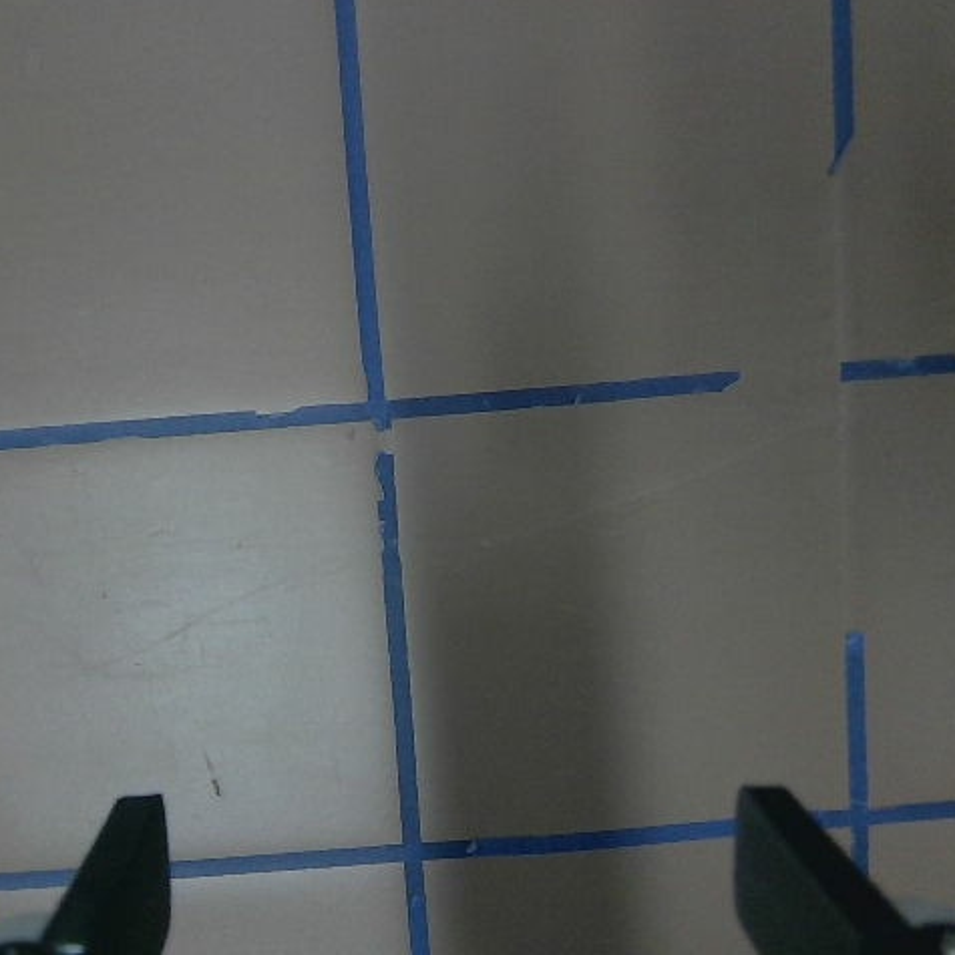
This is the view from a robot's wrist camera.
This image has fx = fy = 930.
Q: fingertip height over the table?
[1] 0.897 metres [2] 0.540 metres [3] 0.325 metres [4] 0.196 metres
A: 3
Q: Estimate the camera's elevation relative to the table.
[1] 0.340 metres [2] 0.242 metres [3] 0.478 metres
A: 3
